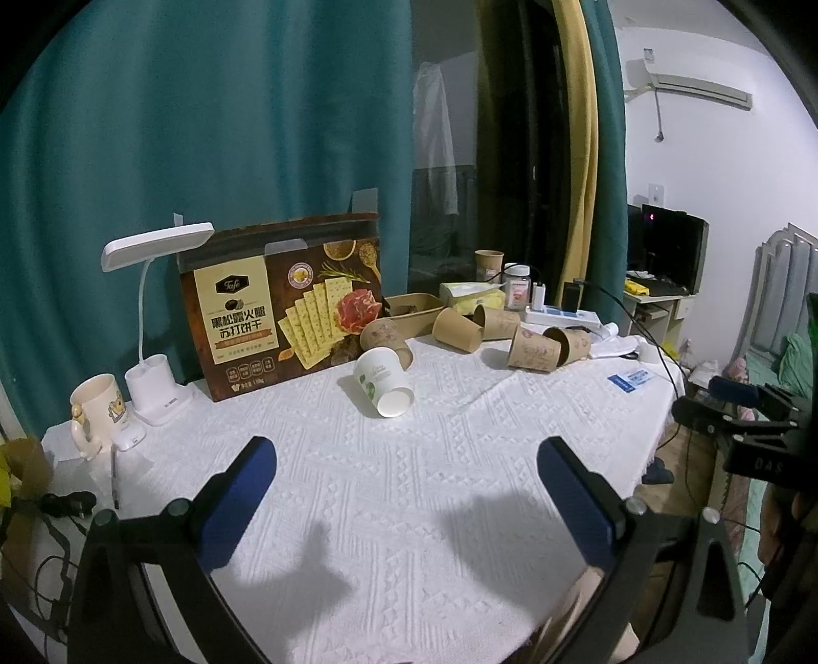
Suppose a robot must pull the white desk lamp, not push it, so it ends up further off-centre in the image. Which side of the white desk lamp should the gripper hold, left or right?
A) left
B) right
A

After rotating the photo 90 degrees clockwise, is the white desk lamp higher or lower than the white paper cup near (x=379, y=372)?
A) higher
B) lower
A

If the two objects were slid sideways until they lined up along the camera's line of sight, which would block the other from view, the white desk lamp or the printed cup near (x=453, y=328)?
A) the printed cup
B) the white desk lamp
B

